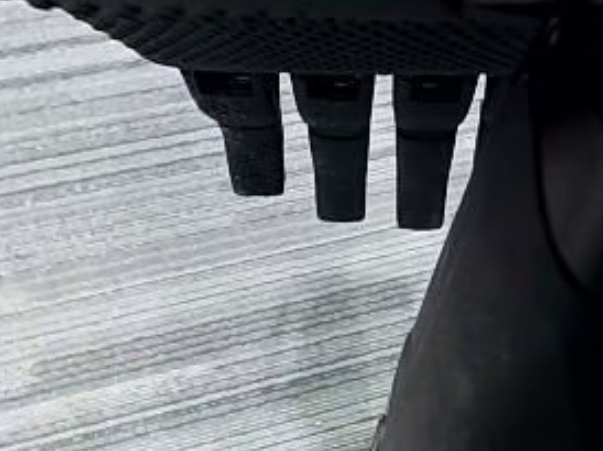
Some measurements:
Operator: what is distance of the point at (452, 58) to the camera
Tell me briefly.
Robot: 75 millimetres from the camera.
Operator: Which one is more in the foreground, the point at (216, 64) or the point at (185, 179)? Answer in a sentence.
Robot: The point at (216, 64) is in front.
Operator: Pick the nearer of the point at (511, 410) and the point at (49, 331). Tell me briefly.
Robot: the point at (511, 410)
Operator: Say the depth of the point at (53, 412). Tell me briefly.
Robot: Maybe 570 millimetres.
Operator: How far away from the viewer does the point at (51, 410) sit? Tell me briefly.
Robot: Roughly 570 millimetres.
